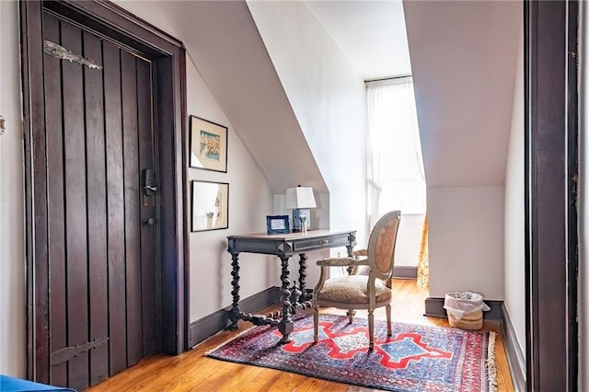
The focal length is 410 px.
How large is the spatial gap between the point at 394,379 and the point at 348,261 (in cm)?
80

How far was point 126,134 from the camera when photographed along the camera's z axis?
2502 mm

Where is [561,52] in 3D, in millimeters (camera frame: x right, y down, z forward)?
(783, -419, 1192)

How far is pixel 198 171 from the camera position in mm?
2906

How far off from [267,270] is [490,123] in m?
2.24

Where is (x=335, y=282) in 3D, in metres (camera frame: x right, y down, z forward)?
(0.29, 0.60, 2.86)

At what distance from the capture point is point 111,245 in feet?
7.85

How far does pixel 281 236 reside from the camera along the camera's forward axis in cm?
301

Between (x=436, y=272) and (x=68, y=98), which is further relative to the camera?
(x=436, y=272)

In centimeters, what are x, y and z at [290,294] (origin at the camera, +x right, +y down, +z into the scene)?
(-3, 72, 298)

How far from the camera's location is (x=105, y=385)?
2.24 metres

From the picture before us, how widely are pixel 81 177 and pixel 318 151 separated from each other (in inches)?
76.6

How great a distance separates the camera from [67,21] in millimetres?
2125

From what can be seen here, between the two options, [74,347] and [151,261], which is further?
[151,261]

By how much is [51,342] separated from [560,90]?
2.37 meters

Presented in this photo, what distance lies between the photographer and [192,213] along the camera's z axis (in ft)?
9.30

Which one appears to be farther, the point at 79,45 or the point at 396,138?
the point at 396,138

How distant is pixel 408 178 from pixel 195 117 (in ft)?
10.1

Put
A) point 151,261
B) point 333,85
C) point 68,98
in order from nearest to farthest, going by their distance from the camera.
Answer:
1. point 68,98
2. point 151,261
3. point 333,85

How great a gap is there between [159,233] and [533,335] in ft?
7.21

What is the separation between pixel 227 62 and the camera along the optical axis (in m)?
2.82

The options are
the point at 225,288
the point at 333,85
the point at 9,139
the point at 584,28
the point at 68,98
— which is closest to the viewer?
the point at 584,28

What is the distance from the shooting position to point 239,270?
3336 millimetres
